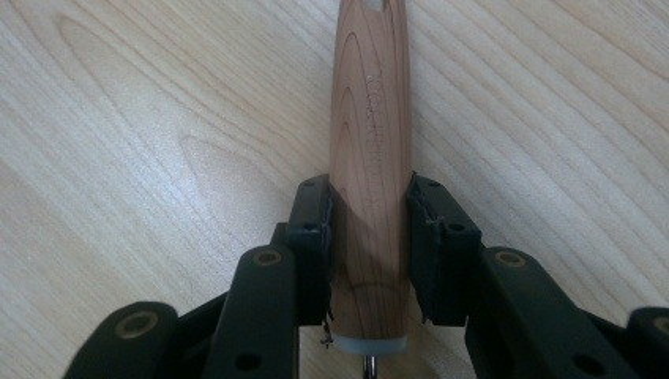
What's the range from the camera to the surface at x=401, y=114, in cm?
About 8.9 cm
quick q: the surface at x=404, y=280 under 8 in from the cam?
Yep
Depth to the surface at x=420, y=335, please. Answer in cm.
About 11.3 cm
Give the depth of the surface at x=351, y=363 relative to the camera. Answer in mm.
About 96 mm
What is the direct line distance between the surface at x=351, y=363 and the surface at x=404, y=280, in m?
About 0.029 m
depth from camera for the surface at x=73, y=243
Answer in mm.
About 114 mm
